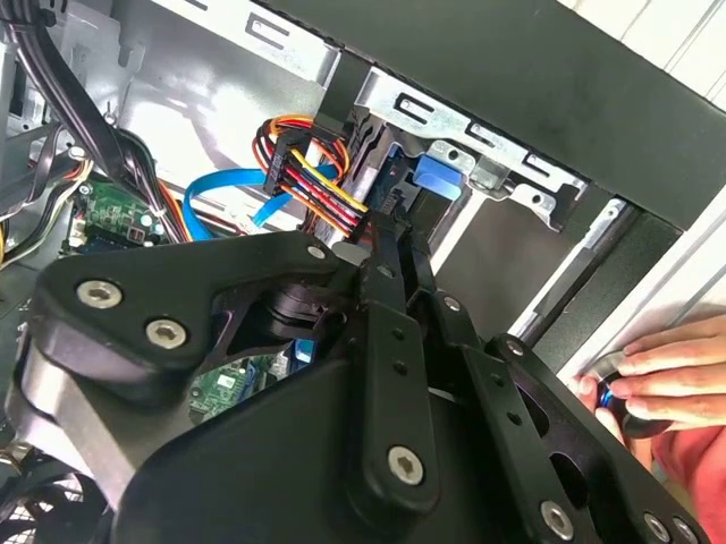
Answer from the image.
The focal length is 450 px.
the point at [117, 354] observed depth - 6.4cm.
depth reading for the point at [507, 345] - 12.0cm.
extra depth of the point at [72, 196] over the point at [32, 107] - 5.4cm.
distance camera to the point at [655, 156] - 14.2cm.
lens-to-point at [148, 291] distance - 7.5cm.
